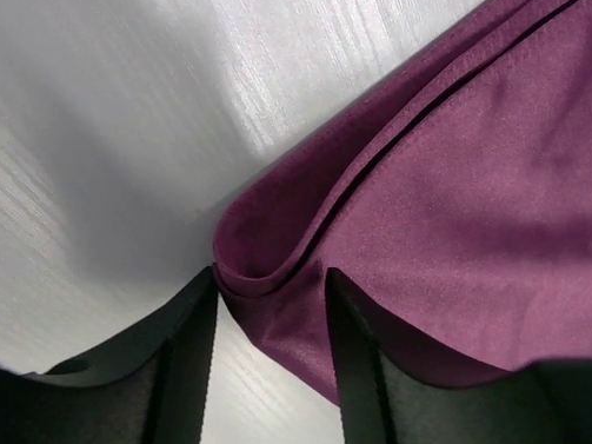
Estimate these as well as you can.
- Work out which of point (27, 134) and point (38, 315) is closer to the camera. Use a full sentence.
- In the depth comparison of point (27, 134) and point (38, 315), the closer one is point (27, 134).
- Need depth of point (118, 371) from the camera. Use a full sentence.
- In camera coordinates, point (118, 371) has a depth of 6.9 cm.
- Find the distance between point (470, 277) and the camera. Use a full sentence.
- The camera sees point (470, 277) at a depth of 19.3 cm.
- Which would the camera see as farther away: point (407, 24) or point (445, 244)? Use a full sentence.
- Of point (407, 24) and point (445, 244), the one farther from the camera is point (445, 244).
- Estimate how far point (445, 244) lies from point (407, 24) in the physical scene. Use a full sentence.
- Point (407, 24) and point (445, 244) sit about 8.4 cm from each other.
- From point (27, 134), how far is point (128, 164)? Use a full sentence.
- Measured point to point, point (27, 134) and point (128, 164) are 2.5 cm apart.
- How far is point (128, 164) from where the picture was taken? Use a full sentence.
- The depth of point (128, 164) is 12.3 cm.
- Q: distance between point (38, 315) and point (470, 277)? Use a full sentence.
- Point (470, 277) lies at a distance from point (38, 315) of about 16.0 cm.
